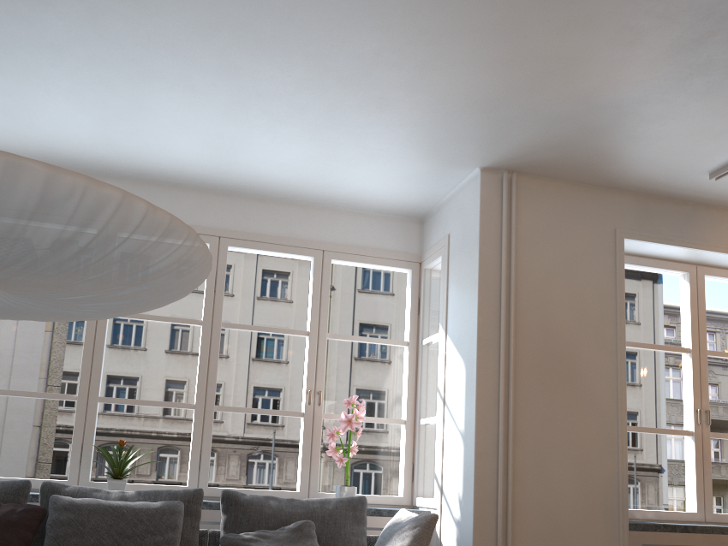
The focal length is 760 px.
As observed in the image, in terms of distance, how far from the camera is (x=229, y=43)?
132 inches

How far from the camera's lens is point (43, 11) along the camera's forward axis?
10.5 ft

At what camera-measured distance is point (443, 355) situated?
183 inches

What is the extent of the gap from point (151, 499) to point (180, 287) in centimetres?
193

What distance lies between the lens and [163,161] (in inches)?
181

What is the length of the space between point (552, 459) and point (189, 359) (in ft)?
184

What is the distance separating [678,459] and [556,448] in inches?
2163

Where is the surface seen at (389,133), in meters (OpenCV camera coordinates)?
(0.13, -0.74, 4.12)

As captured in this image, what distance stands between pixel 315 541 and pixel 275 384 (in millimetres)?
54602

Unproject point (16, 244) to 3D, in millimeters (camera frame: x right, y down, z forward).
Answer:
(-854, -70, 1864)

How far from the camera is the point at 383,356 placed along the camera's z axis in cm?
5539

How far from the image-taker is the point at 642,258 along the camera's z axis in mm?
4929

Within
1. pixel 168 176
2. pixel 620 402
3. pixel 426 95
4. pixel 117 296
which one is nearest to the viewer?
pixel 117 296

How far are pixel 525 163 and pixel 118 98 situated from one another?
7.31ft

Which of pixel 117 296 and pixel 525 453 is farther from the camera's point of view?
pixel 525 453

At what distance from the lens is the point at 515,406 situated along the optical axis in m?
4.17

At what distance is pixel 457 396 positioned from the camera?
172 inches

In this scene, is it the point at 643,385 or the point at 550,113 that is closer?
the point at 550,113

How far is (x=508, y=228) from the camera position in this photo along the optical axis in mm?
4438

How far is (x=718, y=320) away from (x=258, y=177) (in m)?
58.4

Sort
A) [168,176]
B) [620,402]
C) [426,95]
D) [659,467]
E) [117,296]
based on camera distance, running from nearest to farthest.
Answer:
[117,296] → [426,95] → [620,402] → [168,176] → [659,467]

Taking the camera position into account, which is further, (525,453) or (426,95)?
(525,453)

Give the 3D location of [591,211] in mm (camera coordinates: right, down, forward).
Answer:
(1368, -364, 4628)
